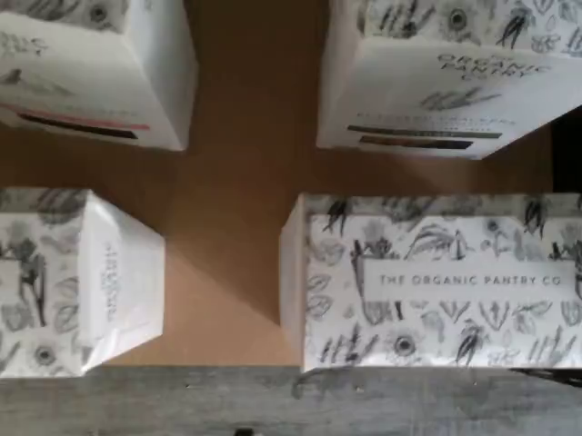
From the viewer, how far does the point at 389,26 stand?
22.4 centimetres

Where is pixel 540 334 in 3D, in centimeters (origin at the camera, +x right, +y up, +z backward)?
(8.7, -3.8, -19.9)

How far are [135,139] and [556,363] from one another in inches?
10.60

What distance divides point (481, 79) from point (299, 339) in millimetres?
148

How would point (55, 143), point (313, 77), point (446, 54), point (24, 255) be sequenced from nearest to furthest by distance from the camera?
point (24, 255) → point (446, 54) → point (55, 143) → point (313, 77)

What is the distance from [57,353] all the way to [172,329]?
18.5 centimetres

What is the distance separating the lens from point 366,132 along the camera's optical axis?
13.32 inches

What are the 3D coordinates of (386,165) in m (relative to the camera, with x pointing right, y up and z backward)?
(0.063, 0.045, -0.394)

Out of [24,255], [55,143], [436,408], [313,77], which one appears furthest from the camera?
[436,408]

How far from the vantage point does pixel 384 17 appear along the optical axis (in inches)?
8.82

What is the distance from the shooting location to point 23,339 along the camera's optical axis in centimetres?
18.4

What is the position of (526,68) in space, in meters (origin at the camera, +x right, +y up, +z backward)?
(0.099, 0.070, -0.241)

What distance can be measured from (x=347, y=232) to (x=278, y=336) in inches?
7.68

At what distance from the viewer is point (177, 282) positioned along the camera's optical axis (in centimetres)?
37.2

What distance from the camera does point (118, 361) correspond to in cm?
36.3

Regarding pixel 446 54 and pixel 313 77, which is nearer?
pixel 446 54

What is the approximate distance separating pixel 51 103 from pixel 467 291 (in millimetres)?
229

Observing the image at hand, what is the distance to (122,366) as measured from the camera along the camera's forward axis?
0.429 metres

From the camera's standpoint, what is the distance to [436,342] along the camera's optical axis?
7.70 inches

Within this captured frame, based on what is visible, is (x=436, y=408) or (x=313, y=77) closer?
(x=313, y=77)

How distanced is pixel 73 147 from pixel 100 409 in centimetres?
20.0

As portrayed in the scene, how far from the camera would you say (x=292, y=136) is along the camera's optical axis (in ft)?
1.279

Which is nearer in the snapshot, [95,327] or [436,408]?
[95,327]
